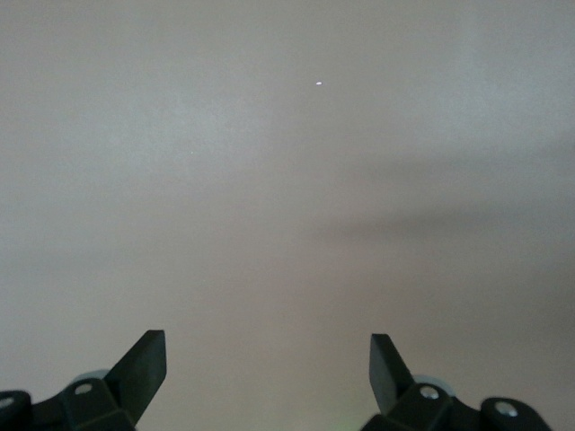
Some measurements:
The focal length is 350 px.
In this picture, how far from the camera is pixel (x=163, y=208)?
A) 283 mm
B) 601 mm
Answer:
B
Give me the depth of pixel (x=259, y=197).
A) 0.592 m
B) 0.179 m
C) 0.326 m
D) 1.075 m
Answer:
A
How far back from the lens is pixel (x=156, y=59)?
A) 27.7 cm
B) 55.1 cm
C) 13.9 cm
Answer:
B
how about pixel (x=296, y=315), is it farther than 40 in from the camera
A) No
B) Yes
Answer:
A
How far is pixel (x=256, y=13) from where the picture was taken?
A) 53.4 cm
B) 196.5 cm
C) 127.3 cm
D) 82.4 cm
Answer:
A
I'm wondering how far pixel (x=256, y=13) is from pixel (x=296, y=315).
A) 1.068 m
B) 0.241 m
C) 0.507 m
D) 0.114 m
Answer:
C
